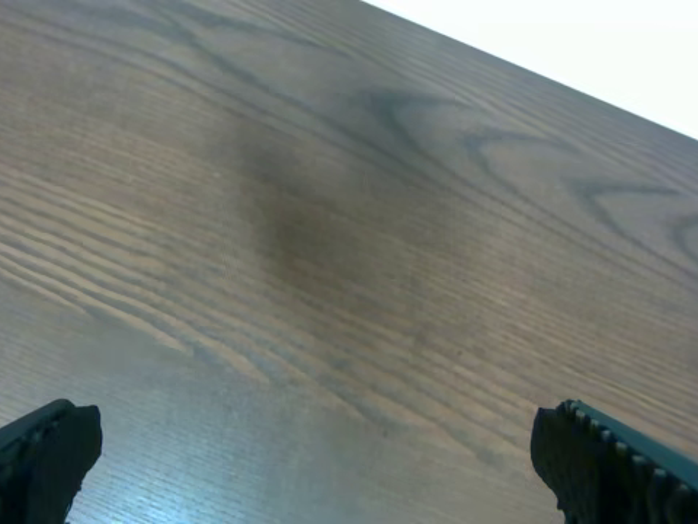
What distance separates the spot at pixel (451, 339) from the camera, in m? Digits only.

0.374

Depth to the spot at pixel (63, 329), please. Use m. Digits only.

0.318

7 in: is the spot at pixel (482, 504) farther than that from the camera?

yes

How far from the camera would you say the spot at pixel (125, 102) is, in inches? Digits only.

14.6

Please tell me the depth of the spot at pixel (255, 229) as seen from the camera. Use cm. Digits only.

36.5

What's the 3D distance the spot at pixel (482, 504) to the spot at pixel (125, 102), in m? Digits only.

0.413

